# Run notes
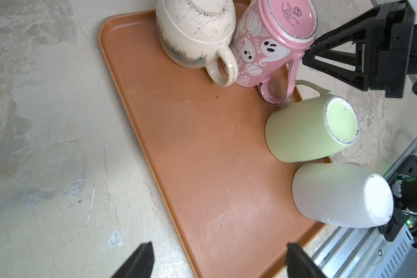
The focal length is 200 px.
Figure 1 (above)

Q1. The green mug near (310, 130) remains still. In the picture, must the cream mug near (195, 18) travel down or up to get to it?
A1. Down

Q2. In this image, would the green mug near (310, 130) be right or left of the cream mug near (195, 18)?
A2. Right

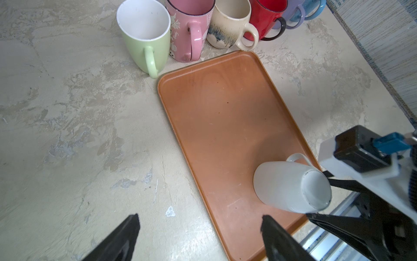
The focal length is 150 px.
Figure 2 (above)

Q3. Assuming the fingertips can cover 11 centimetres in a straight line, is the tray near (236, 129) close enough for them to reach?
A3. No

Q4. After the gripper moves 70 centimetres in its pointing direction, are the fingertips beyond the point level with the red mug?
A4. Yes

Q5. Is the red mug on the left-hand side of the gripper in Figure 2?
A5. No

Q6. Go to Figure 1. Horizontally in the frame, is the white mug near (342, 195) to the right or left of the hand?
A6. Right

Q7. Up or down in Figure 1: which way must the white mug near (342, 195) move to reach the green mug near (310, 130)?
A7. Up

